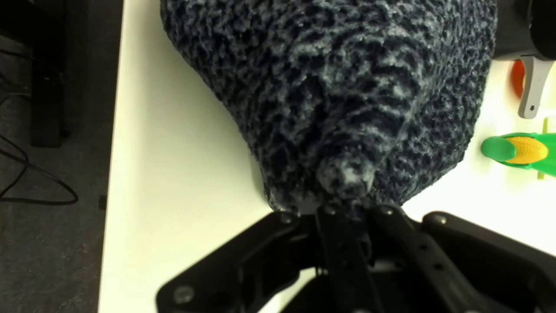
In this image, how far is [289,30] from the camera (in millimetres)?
156

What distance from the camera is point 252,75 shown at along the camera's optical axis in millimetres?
171

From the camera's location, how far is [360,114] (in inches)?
5.48

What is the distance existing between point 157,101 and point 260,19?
20.1 centimetres

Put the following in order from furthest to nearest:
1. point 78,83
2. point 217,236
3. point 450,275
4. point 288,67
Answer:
point 78,83 > point 217,236 > point 288,67 > point 450,275

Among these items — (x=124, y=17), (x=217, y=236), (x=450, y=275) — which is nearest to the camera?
(x=450, y=275)

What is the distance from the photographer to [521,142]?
1.407ft

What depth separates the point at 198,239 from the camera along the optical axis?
0.372 m

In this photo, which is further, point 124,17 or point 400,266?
point 124,17

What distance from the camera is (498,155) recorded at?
1.490 ft

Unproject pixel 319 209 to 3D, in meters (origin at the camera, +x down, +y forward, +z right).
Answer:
(0.021, 0.129, 0.016)

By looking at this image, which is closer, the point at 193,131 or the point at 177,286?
the point at 177,286

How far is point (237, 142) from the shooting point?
36.3cm

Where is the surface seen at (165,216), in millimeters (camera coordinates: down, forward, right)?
(66, 356, -126)

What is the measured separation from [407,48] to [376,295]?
11.3 cm

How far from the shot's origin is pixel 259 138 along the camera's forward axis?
169mm

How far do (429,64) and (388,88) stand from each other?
0.027 m

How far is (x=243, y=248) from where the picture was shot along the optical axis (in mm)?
103

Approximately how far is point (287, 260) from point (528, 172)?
0.558 metres

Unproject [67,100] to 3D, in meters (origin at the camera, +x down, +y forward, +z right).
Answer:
(-0.174, 0.983, -0.651)

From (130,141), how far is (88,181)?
0.854 m

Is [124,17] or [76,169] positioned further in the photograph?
[76,169]

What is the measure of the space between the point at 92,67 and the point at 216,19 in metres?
0.998
